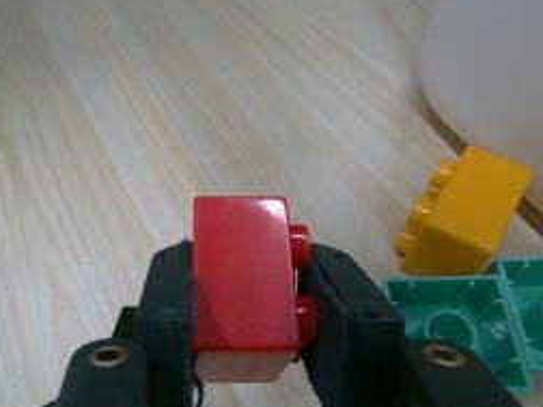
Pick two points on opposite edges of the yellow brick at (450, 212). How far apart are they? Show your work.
Actual span ≈ 2.3 cm
Edge pixels: (421, 198), (500, 237)
Apparent span = √((500 - 421)² + (237 - 198)²) = 88 px
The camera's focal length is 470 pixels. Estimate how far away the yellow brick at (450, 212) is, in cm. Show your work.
Depth = focal length × actual span / apparent span = 470 × 2.3 / 88 = 12.3 cm
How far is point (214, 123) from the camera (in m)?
0.195
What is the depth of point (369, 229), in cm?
16.4
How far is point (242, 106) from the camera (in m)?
0.198
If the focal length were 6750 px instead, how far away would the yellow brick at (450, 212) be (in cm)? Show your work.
Depth = focal length × actual span / apparent span = 6750 × 2.3 / 88 = 176.4 cm
